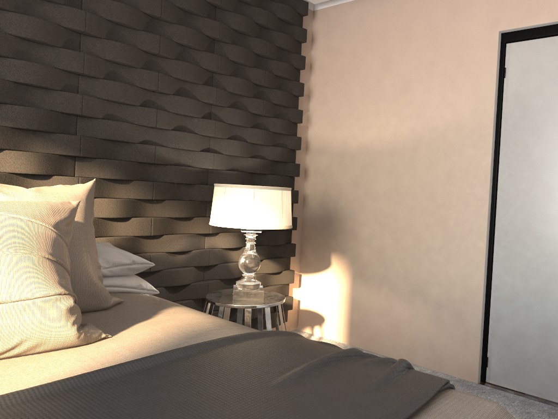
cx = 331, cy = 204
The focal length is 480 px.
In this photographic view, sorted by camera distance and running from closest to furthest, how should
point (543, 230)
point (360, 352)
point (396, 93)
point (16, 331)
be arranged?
1. point (16, 331)
2. point (360, 352)
3. point (543, 230)
4. point (396, 93)

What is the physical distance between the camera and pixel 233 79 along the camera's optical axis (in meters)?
3.05

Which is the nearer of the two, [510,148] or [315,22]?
[510,148]

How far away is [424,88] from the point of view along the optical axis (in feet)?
10.2

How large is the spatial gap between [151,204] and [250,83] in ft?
3.43

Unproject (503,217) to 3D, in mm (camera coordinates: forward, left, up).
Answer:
(2842, -1020, -78)

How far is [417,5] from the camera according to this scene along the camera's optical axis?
316 cm

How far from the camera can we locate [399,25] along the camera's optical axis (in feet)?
10.7

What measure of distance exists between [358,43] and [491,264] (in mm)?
1794

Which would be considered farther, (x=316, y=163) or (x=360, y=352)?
(x=316, y=163)

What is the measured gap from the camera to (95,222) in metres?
2.41

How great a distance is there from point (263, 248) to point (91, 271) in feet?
5.60

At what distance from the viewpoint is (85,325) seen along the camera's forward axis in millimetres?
1372

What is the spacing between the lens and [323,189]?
3.64 m

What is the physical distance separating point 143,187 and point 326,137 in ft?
4.89

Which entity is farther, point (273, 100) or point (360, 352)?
point (273, 100)

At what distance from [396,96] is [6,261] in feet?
8.37

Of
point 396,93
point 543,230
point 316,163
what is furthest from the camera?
point 316,163

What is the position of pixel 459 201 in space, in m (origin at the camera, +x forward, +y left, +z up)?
(2.96, -0.79, 0.02)

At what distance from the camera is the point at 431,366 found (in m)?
3.06

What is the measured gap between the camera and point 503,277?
284 cm

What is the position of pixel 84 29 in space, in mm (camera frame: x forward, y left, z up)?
(2299, 1186, 838)

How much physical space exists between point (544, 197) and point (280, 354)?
6.48 feet
